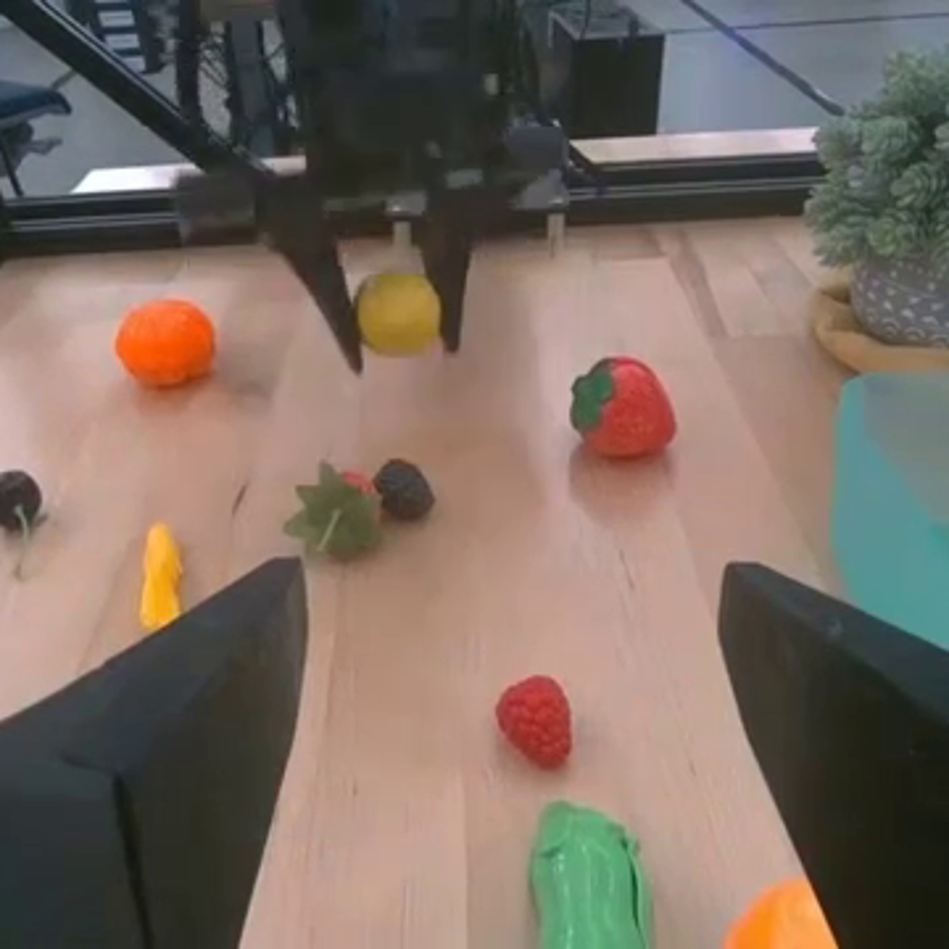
From the camera's view, a person staring at the dark berry hears 'look at the strawberry at (x=626, y=409)'. Which way do they turn, left or right?

Right.

With x set to the dark berry's center column, would img[:, x:] contain the strawberry at (x=626, y=409)'s center?

Yes.

